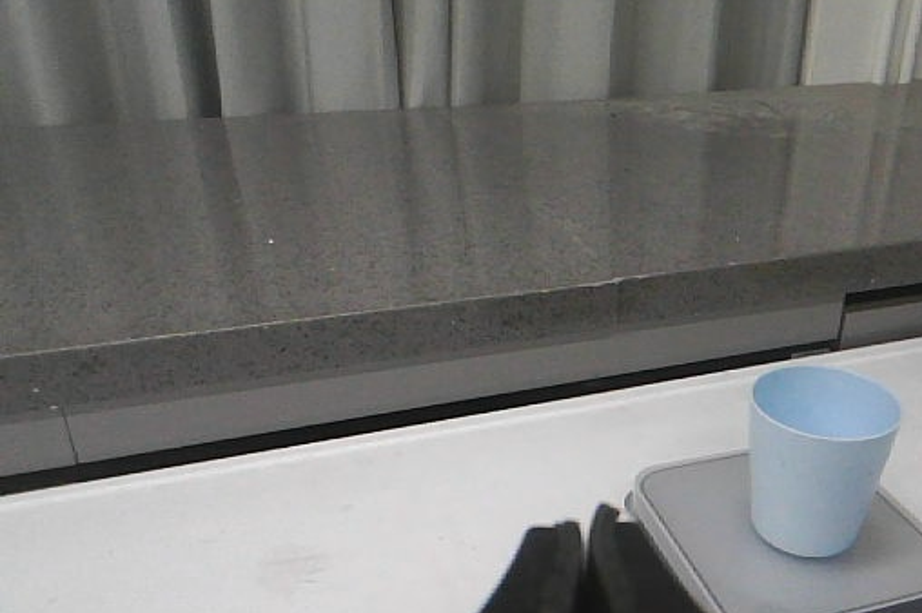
The true length of the cup near <804, 476>, not its pixel size, is 101 mm.
To grasp the cup near <804, 476>, the gripper must open about 66 mm.
